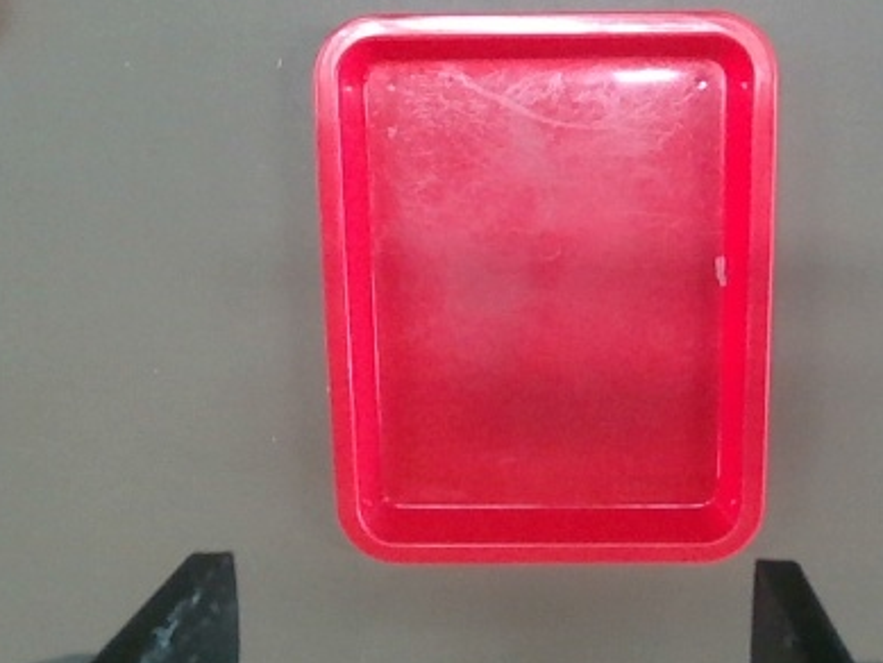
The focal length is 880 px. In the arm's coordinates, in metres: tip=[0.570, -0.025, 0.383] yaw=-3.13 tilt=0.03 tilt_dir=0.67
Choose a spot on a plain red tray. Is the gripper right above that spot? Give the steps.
Plain red tray: pixel (548, 185)
Spot straight below the gripper: (551, 270)
Gap right in the image ≈ -0.001 m
Gap up in the image ≈ 0.053 m
Image right, in the arm's axes = (cos(yaw), sin(yaw)) = (cos(-3.13), sin(-3.13)) = (-1.000, -0.012)
Image up, in the arm's axes = (-sin(yaw), cos(yaw)) = (0.012, -1.000)
Move = gap right × image right + gap up × image up = -0.001 × (-1.000, -0.012) + 0.053 × (0.012, -1.000) = (0.002, -0.053) m
Target = tip + move = (0.570, -0.025) + (0.002, -0.053) = (0.572, -0.078) m
Length of the move = √(0.002² + (-0.053)²) = 0.053 m
Lined up (within 0.02 m)? 0.053 ≥ 0.02, so no
